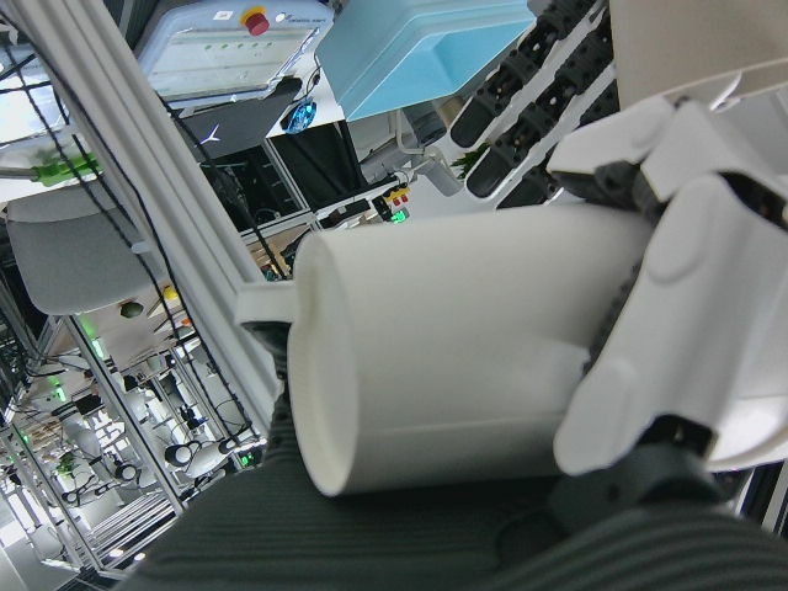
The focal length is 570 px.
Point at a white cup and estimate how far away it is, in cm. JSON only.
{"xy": [441, 333], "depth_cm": 10.5}
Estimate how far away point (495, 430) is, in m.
0.105
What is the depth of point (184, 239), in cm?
49.2
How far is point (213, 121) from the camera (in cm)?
103.1
